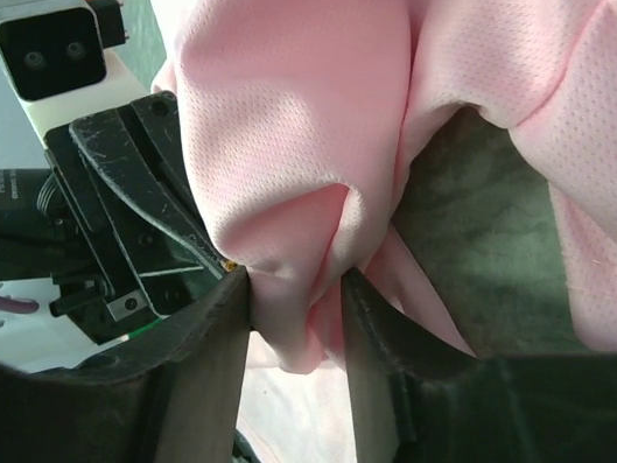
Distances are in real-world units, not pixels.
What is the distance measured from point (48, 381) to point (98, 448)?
1.5cm

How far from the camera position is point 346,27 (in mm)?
118

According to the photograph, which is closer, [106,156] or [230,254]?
[230,254]

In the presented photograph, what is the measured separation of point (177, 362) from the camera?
7.4 cm

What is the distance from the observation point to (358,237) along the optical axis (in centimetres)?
13.0

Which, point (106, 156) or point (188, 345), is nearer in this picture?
point (188, 345)

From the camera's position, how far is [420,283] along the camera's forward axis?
0.479ft

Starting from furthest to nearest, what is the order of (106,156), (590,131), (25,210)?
(25,210), (106,156), (590,131)

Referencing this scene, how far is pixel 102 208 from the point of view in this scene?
0.207 m

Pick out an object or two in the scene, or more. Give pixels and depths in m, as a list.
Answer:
- shirt [302, 92]: 0.114 m

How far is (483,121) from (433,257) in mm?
45

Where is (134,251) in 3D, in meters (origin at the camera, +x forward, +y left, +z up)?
(0.198, 0.075, -0.008)

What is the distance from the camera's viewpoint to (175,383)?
0.070m

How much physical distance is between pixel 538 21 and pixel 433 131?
0.126 ft

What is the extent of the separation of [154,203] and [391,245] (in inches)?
3.48

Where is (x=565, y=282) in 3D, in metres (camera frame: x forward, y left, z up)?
(0.104, -0.058, -0.012)

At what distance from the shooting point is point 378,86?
0.120 m

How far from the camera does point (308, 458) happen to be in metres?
0.255
